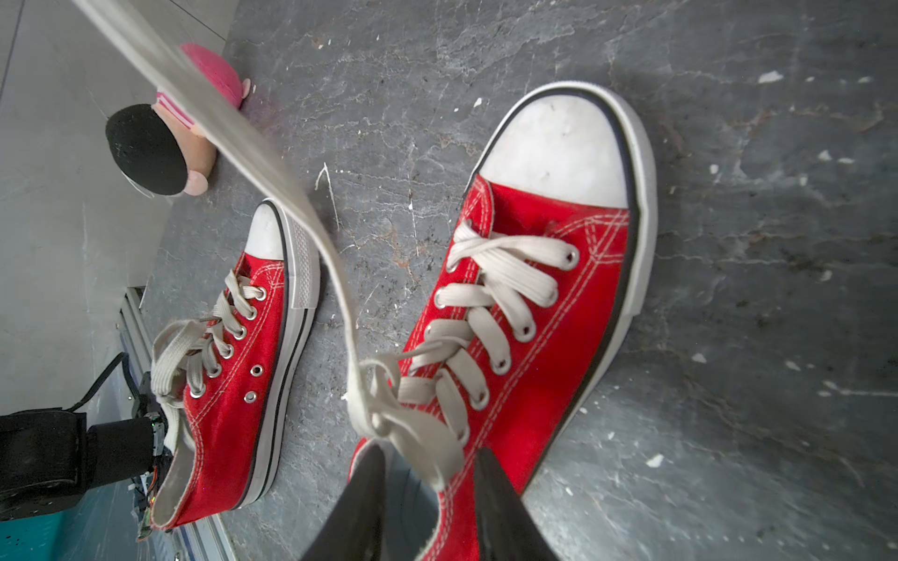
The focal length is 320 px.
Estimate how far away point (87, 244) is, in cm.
50.2
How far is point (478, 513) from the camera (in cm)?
8.0
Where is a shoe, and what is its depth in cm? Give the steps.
Location: (516, 340)
Edge pixels: (435, 288), (597, 382)
Span in pixels = sqrt((597 - 435)^2 + (382 - 288)^2) = 187 px
Real span: about 7.4 cm
Distance = focal length * real span / span in pixels = 320 * 7.4 / 187 = 12.7 cm
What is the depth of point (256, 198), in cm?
35.5
